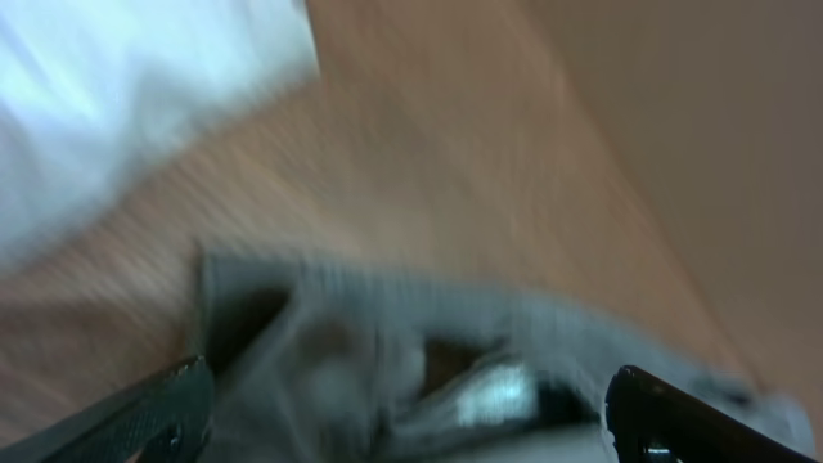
Should the jaws be shifted right to match up with the grey cloth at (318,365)? Reply YES or NO. NO
Advance the TCP 4.2 centimetres along its approach direction: would it remain short of the grey cloth? Reply YES or NO. YES
